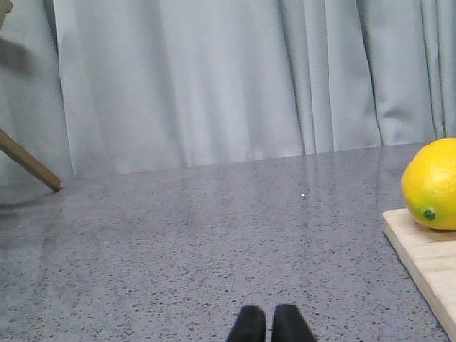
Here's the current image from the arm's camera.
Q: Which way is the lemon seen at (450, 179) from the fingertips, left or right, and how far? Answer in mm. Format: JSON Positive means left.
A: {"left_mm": -134}
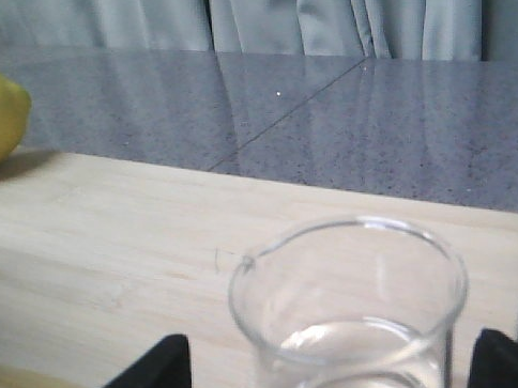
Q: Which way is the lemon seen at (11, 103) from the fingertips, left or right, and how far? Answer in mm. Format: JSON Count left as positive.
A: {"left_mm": 189}
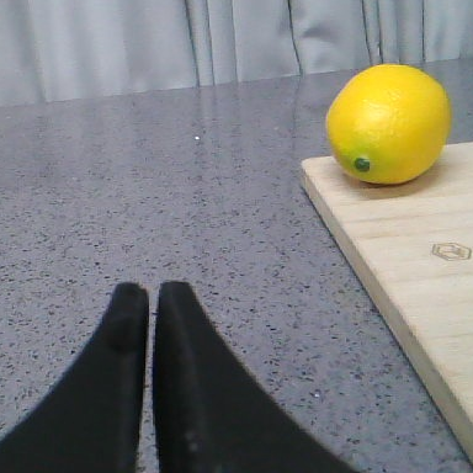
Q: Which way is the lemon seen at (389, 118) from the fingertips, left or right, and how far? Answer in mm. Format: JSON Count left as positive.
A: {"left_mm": -134}
